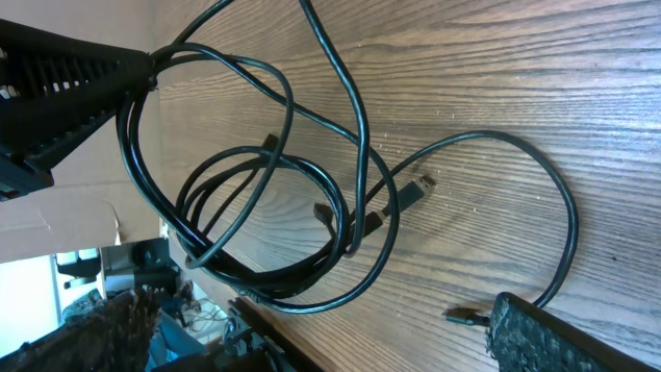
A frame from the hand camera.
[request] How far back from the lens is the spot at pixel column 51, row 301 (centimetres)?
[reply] Roughly 266.0 centimetres.
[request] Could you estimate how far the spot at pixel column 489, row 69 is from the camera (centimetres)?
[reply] About 22.6 centimetres from the camera.
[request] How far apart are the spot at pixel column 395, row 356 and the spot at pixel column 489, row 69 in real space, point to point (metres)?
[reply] That's roughly 0.259 metres.
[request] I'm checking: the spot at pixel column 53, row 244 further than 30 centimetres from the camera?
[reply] yes
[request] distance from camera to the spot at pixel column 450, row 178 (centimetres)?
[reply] Around 25.6 centimetres.
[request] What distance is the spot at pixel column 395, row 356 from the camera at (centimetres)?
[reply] Roughly 31.7 centimetres.
